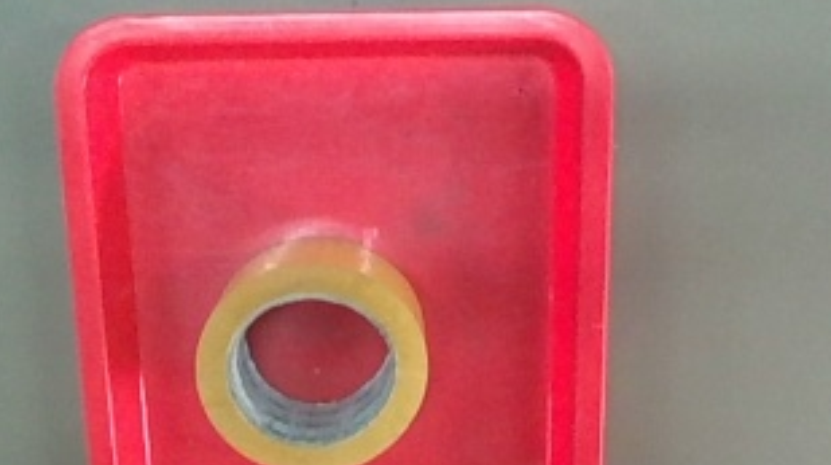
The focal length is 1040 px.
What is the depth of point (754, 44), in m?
0.519
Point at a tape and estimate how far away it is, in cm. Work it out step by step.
Pixel: (299, 436)
Opposite edges: (197, 356), (426, 356)
Size in pixels = 426 − 197 = 229 px
Real size ≈ 11.0 cm
Depth = focal length × real size / size in pixels = 1040 × 11.0 / 229 = 50.0 cm
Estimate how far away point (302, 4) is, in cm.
51.3
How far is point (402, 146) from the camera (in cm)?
52.7
